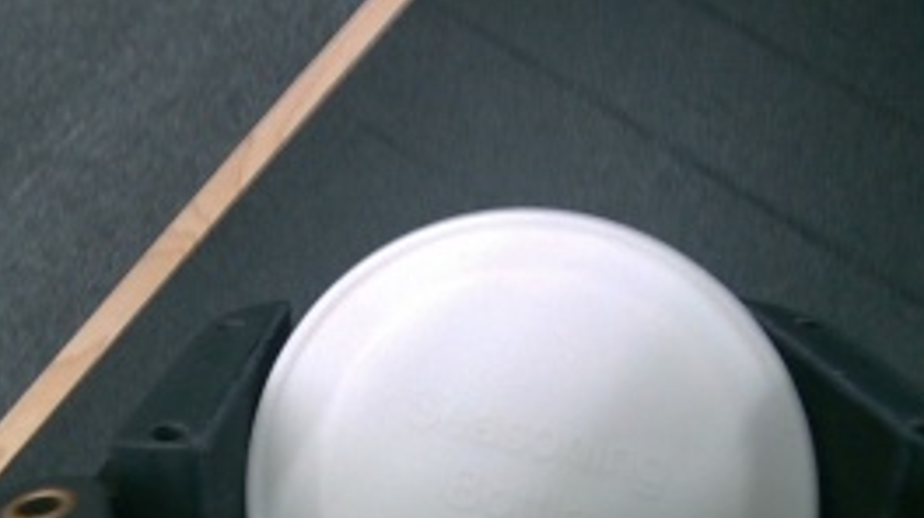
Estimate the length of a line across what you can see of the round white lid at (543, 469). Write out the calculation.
Actual span ≈ 6.1 cm
Endpoints: (250, 469), (813, 469)
Apparent span = 813 − 250 = 563 px
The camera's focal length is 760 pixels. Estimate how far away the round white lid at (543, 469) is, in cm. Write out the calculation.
Distance = focal length × actual span ÷ apparent span = 760 × 6.1 ÷ 563 = 8.2 cm
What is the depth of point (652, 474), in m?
0.08
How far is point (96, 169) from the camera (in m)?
1.26
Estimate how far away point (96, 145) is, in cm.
127.3
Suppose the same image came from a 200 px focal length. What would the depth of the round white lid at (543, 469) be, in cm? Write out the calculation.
Distance = focal length × actual span ÷ apparent span = 200 × 6.1 ÷ 563 = 2.2 cm
